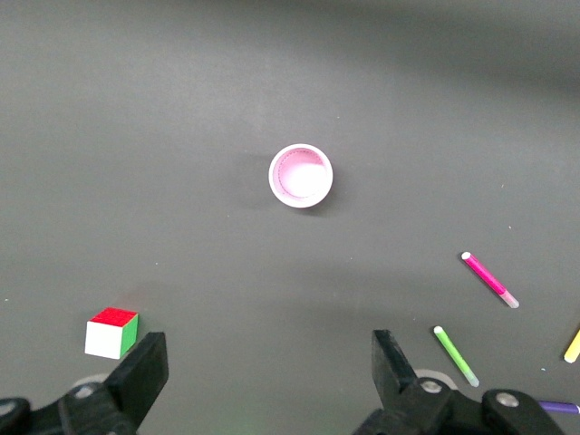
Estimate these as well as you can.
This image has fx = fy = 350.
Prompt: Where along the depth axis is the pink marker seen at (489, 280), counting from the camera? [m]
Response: 0.593

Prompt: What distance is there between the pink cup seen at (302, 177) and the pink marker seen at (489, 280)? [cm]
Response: 36.4

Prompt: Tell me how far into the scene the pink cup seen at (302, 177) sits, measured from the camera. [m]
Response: 0.576

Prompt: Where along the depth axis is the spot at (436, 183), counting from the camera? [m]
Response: 0.586

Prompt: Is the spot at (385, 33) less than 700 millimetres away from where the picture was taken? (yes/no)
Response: Yes

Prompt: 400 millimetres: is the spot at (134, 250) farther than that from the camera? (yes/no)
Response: Yes

